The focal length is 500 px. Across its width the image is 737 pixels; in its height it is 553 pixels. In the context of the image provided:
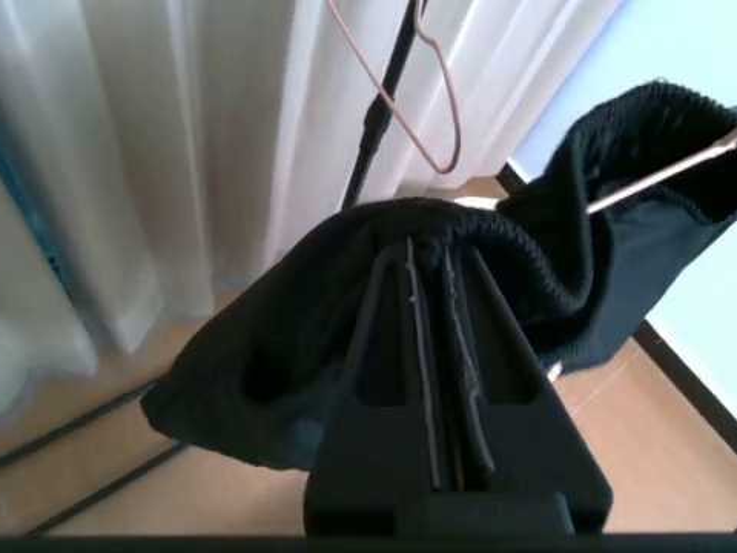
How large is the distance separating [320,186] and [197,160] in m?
0.323

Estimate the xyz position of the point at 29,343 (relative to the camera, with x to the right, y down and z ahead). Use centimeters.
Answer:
(-64.4, 12.7, 97.2)

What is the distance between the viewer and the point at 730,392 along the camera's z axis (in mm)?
1344

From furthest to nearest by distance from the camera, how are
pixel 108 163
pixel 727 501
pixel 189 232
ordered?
pixel 727 501
pixel 189 232
pixel 108 163

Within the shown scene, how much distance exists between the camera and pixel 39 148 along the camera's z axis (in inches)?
25.07

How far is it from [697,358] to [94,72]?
1.577 metres

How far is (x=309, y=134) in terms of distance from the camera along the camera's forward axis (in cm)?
95.6

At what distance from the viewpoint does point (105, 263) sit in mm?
886

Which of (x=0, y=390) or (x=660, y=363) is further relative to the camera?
(x=660, y=363)

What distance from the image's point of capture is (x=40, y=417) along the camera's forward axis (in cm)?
110.4

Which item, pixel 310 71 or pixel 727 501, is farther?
pixel 727 501

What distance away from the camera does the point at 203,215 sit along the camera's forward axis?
966 millimetres

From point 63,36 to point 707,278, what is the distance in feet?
4.790

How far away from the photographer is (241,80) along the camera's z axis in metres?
0.748

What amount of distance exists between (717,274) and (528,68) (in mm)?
725

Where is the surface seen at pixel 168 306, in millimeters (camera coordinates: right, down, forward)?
(-478, 72, 1216)

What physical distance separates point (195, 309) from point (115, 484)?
1.366 ft

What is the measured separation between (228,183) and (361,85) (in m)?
0.305

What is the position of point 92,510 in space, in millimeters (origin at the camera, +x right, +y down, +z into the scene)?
(-561, 479, 1035)

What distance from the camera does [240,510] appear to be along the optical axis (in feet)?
3.592

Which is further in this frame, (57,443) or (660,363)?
(660,363)

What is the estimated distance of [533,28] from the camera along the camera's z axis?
1085 mm

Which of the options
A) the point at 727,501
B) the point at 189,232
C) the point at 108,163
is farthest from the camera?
the point at 727,501
